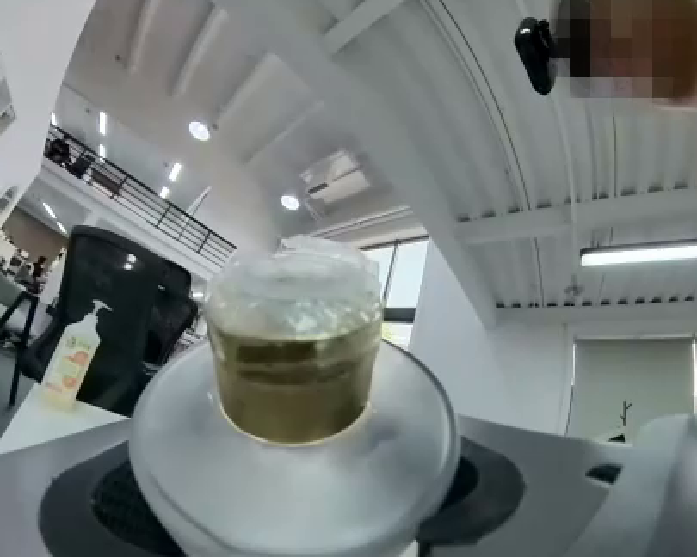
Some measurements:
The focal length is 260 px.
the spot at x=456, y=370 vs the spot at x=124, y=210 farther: The spot at x=124, y=210.
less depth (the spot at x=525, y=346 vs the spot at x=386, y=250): The spot at x=525, y=346.
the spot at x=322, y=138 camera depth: 5.35 metres.
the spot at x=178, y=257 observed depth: 5.13 metres.
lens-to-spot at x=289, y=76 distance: 4.28 metres.
